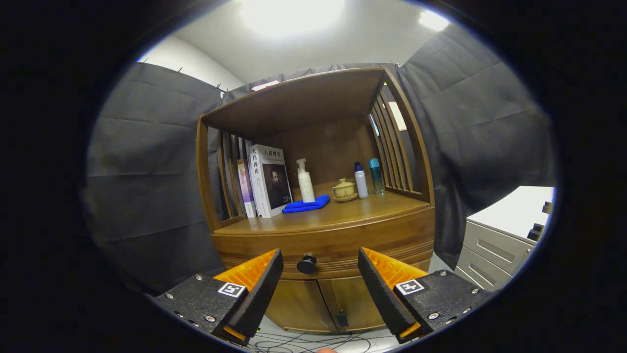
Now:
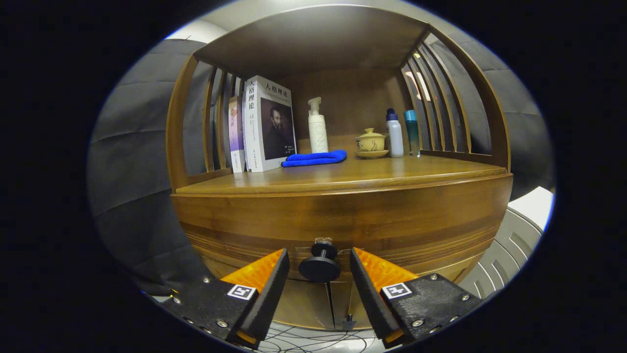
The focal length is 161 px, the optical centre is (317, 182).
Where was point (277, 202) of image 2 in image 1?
[285, 238]
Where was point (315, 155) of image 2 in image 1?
[305, 204]
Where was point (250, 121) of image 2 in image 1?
[257, 182]
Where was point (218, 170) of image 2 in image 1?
[237, 216]
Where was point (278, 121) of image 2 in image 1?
[276, 179]
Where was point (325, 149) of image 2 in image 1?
[312, 198]
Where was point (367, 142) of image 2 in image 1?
[340, 191]
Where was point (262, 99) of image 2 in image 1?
[263, 164]
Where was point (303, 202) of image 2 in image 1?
[298, 237]
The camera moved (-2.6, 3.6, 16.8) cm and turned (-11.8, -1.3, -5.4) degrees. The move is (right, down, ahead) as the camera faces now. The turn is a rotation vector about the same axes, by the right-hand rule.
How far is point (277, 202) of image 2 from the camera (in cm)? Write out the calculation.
Same point in image 1: (285, 238)
Lens distortion: too large to triangulate
Depth ≈ 16.0 cm
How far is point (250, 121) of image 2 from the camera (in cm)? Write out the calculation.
Same point in image 1: (257, 182)
Lens distortion: too large to triangulate
Depth ≈ 30.6 cm
